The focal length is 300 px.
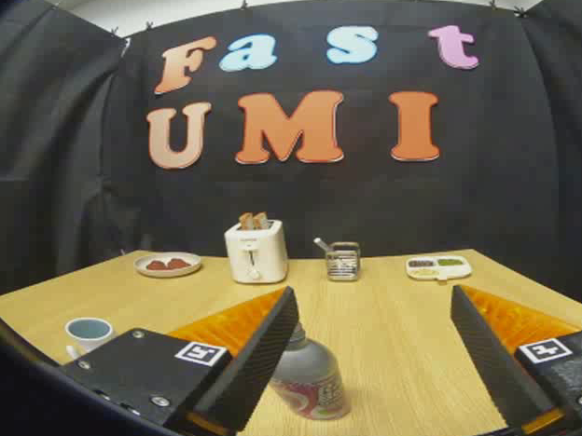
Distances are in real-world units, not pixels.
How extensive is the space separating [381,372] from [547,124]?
1.098 meters

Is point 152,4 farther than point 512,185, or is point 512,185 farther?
point 152,4

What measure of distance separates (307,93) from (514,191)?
32.75 inches

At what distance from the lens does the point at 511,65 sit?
2.451 ft

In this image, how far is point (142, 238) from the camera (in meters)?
1.192

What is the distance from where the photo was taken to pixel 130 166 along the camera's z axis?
3.786 feet

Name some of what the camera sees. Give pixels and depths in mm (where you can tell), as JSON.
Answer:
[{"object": "white cup", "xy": [89, 333]}, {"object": "white toaster", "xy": [256, 251], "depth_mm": 746}, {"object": "plate", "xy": [168, 265], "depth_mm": 899}, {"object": "small bottle", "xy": [311, 381], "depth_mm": 240}, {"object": "small metal holder", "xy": [343, 262], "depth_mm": 744}, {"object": "white divided tray", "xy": [438, 266], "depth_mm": 748}]

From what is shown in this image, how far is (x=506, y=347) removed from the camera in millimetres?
73

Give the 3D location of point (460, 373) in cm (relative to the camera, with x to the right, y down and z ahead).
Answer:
(20.7, 26.0, 31.1)

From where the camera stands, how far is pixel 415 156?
0.895 metres

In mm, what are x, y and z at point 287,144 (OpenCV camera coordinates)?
(-17, -279, 987)

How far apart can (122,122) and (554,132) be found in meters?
1.800

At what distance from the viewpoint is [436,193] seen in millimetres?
894

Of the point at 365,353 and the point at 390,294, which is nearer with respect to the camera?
the point at 365,353

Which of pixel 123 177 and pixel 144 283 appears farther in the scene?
pixel 123 177

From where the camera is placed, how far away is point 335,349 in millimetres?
442

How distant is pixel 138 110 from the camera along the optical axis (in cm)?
111.7

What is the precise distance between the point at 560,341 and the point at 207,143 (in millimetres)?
1132
